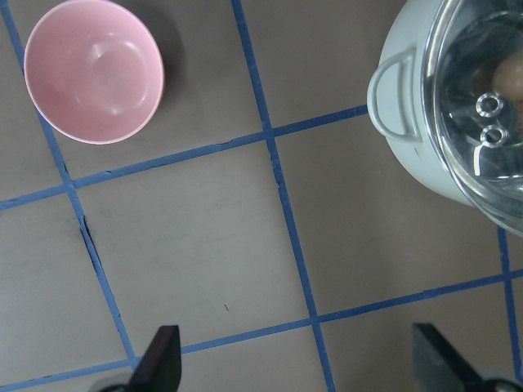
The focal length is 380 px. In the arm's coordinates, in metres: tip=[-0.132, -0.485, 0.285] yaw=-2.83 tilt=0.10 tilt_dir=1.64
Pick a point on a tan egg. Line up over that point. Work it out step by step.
Tan egg: pixel (507, 81)
Spot straight below the gripper: (280, 197)
Error right in the image ≈ 0.210 m
Error up in the image ≈ 0.123 m
Image right, in the arm's axes = (cos(yaw), sin(yaw)) = (cos(-2.83), sin(-2.83)) = (-0.952, -0.307)
Image up, in the arm's axes = (-sin(yaw), cos(yaw)) = (0.307, -0.952)
Move = error right × image right + error up × image up = 0.210 × (-0.952, -0.307) + 0.123 × (0.307, -0.952) = (-0.162, -0.182) m
Target = tip + move = (-0.132, -0.485) + (-0.162, -0.182) = (-0.294, -0.667) m
Distance to move = √((-0.162)² + (-0.182)²) = 0.244 m
Lined up before moving (within 0.02 m)? 0.244 ≥ 0.02, so no
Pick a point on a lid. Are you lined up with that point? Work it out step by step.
Lid: pixel (487, 110)
Spot straight below the gripper: (280, 197)
Error right in the image ≈ 0.202 m
Error up in the image ≈ 0.097 m
Image right, in the arm's axes = (cos(yaw), sin(yaw)) = (cos(-2.83), sin(-2.83)) = (-0.952, -0.307)
Image up, in the arm's axes = (-sin(yaw), cos(yaw)) = (0.307, -0.952)
Move = error right × image right + error up × image up = 0.202 × (-0.952, -0.307) + 0.097 × (0.307, -0.952) = (-0.163, -0.154) m
Target = tip + move = (-0.132, -0.485) + (-0.163, -0.154) = (-0.295, -0.639) m
Distance to move = √((-0.163)² + (-0.154)²) = 0.224 m
Lined up (within 0.02 m)? 0.224 ≥ 0.02, so no
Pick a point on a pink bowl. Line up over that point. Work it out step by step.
Pink bowl: pixel (93, 65)
Spot straight below the gripper: (280, 197)
Error right in the image ≈ -0.198 m
Error up in the image ≈ 0.147 m
Image right, in the arm's axes = (cos(yaw), sin(yaw)) = (cos(-2.83), sin(-2.83)) = (-0.952, -0.307)
Image up, in the arm's axes = (-sin(yaw), cos(yaw)) = (0.307, -0.952)
Move = error right × image right + error up × image up = -0.198 × (-0.952, -0.307) + 0.147 × (0.307, -0.952) = (0.234, -0.079) m
Target = tip + move = (-0.132, -0.485) + (0.234, -0.079) = (0.102, -0.564) m
Distance to move = √(0.234² + (-0.079)²) = 0.247 m
Lined up before moving (within 0.02 m)? 0.247 ≥ 0.02, so no
